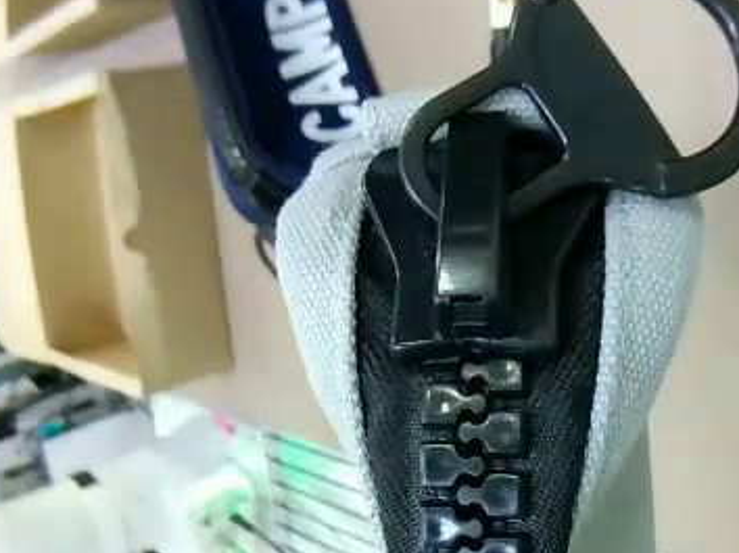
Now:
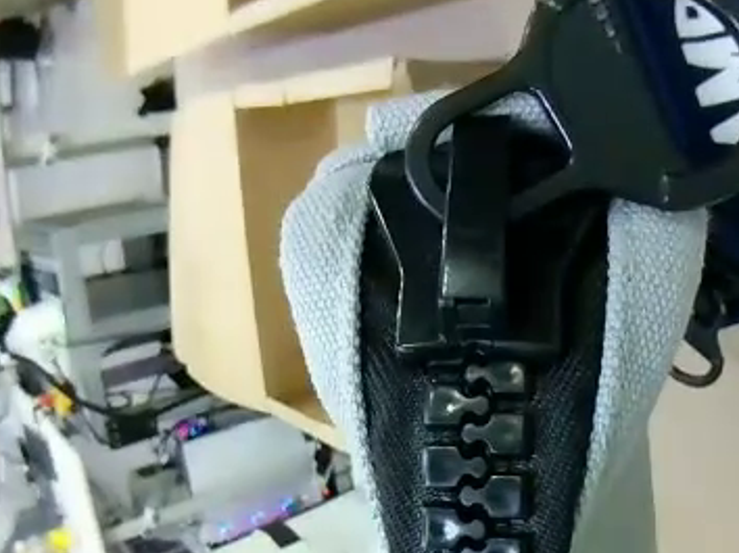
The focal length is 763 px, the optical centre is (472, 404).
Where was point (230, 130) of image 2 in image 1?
[12, 136]
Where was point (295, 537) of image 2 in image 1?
[93, 479]
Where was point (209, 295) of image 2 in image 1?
[8, 272]
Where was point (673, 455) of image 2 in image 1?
hidden
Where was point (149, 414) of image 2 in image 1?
[8, 413]
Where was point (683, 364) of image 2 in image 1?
hidden
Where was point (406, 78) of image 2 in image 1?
[107, 86]
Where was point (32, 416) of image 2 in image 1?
out of view
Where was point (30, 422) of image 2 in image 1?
out of view
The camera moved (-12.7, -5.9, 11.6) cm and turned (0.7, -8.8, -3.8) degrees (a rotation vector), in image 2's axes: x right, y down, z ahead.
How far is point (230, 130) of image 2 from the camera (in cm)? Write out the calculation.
Match in image 1: (12, 136)
Lens distortion: too large to triangulate
Estimated depth ≈ 49.4 cm
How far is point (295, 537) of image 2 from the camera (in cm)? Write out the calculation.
Match in image 1: (93, 479)
Lens distortion: too large to triangulate
Estimated depth ≈ 71.5 cm
